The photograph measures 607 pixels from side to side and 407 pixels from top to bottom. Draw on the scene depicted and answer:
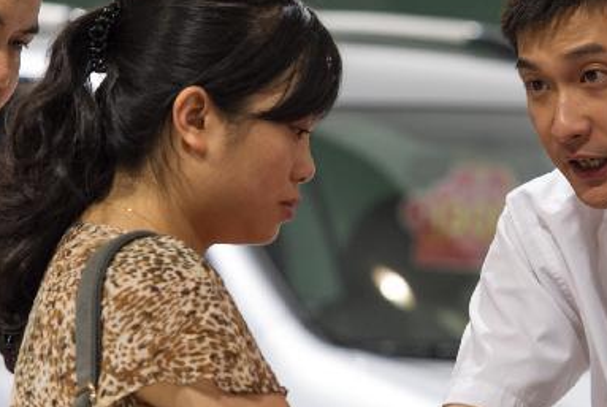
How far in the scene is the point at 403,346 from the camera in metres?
8.95

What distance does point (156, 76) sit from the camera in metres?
4.59

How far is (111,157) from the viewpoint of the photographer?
15.2 feet

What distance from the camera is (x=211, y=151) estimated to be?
4.55 metres

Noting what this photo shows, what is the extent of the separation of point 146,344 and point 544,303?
1550 mm

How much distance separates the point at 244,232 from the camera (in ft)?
15.3

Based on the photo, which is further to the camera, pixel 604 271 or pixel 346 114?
pixel 346 114

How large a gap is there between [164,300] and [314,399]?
441 centimetres

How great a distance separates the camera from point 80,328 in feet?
13.5

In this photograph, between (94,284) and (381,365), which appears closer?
(94,284)

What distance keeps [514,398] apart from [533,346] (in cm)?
8

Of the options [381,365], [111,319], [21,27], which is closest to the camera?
[111,319]

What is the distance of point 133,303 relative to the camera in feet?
13.5

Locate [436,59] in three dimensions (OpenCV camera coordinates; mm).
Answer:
(339, -368, 10121)

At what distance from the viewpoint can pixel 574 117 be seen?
16.8 ft

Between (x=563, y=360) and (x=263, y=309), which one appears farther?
(x=263, y=309)

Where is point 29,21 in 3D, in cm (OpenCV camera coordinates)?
(-34, -23, 496)

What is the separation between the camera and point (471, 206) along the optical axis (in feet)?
32.6

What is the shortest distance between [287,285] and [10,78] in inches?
167

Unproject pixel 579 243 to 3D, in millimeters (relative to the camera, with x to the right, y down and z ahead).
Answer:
(381, 55, 5482)

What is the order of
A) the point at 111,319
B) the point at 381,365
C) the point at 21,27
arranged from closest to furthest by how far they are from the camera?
1. the point at 111,319
2. the point at 21,27
3. the point at 381,365

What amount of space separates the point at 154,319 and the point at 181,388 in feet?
0.32

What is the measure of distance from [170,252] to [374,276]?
17.4 ft
